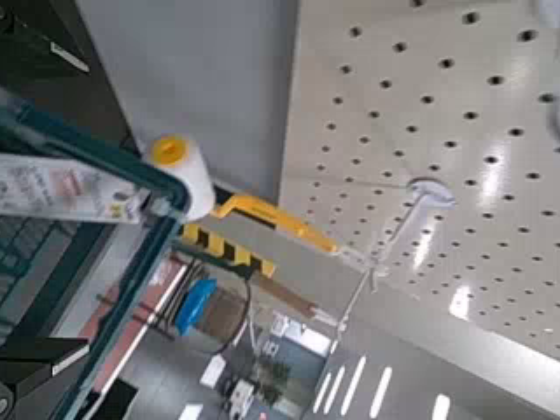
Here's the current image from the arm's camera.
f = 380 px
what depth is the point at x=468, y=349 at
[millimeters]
1970 mm

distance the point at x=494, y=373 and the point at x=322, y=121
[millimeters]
2181 mm

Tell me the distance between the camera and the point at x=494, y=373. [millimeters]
1975 mm

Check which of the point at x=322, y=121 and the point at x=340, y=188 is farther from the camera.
the point at x=340, y=188

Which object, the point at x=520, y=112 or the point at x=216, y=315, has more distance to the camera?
the point at x=216, y=315

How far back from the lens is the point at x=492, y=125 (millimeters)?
247 mm

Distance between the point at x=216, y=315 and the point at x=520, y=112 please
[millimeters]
2399 mm

